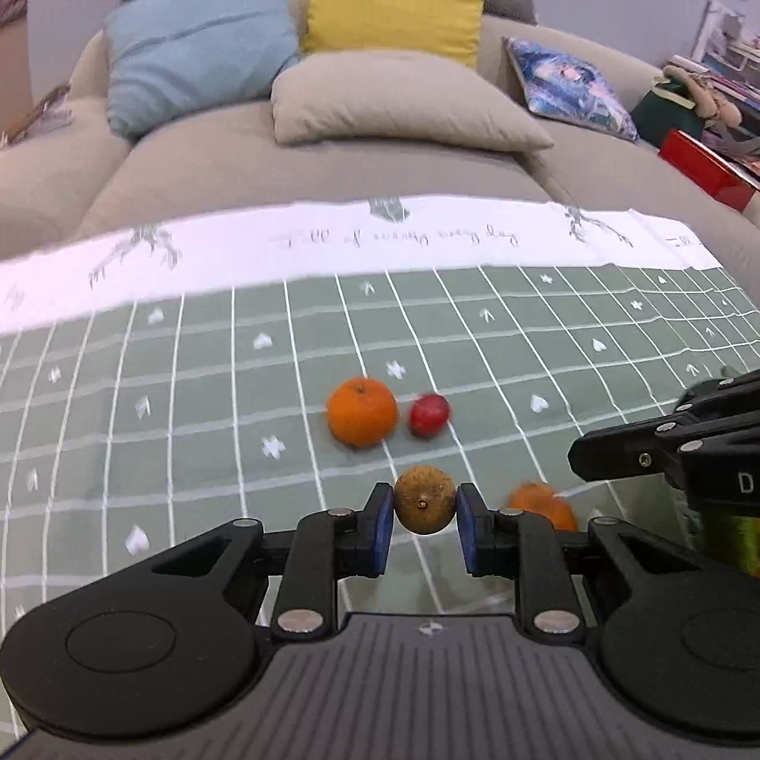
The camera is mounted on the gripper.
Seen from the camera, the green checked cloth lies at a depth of 26.9 cm.
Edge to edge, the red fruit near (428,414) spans 2.6 cm.
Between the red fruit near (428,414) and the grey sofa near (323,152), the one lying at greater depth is the grey sofa.
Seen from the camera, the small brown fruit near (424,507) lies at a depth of 15.0 cm.
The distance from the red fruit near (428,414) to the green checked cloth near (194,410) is 16.1 cm.
